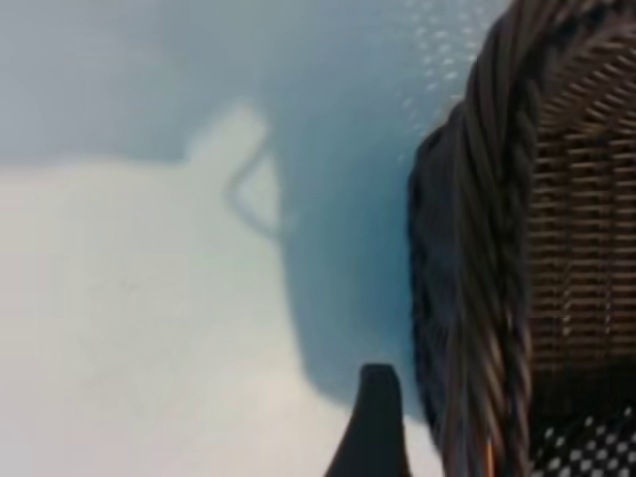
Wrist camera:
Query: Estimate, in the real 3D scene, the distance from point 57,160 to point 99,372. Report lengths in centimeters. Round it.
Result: around 8 centimeters
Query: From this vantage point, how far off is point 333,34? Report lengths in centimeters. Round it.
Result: around 19 centimeters
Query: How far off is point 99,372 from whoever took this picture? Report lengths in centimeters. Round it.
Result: around 19 centimeters
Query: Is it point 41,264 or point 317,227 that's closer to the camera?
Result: point 41,264
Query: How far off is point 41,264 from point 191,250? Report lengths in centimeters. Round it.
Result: around 5 centimeters
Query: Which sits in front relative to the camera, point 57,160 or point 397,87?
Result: point 57,160
